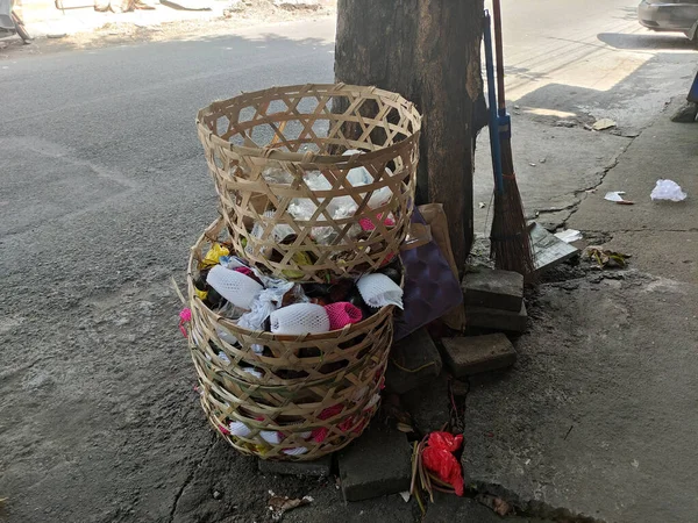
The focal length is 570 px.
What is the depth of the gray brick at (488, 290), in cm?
244.7
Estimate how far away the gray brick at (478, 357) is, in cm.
230.9
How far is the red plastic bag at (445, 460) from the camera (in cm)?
192.8
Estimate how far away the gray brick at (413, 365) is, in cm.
220.9
